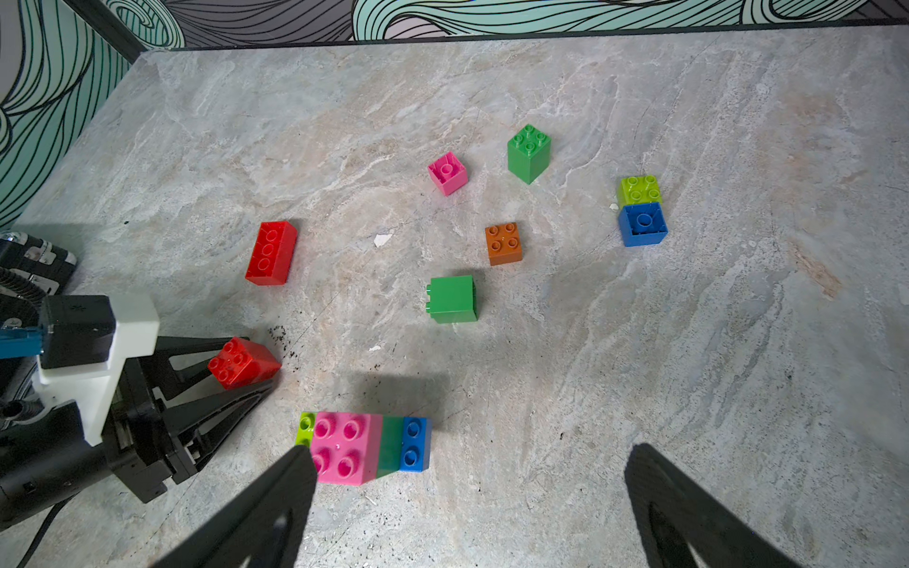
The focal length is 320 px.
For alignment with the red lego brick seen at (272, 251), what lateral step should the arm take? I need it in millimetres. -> Approximately 206 millimetres to the left.
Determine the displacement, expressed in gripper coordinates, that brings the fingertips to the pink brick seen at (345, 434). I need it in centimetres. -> Using the gripper's own axes, the move from the fingertips to the pink brick seen at (345, 434) is 6.3 centimetres to the left, 5.5 centimetres down and 5.3 centimetres forward.
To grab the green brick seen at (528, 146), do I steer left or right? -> Right, I think.
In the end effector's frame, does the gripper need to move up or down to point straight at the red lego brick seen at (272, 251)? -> Shift down.
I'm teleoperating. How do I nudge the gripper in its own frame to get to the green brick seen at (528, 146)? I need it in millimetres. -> Go 65 millimetres to the right, 56 millimetres up and 291 millimetres forward.
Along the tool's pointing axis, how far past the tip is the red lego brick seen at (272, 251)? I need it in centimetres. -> Estimated 25.3 centimetres.
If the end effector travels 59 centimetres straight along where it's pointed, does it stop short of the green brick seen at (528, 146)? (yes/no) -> No
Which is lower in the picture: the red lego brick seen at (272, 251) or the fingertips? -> The fingertips are lower in the picture.
